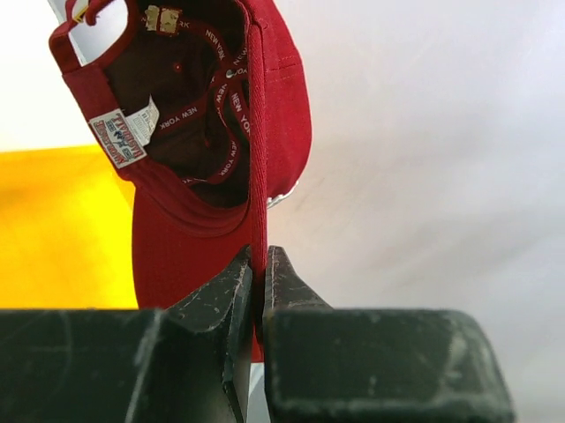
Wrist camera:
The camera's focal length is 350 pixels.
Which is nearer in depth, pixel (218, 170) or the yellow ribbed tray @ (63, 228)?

pixel (218, 170)

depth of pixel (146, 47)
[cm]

19.7

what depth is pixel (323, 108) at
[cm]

44.7

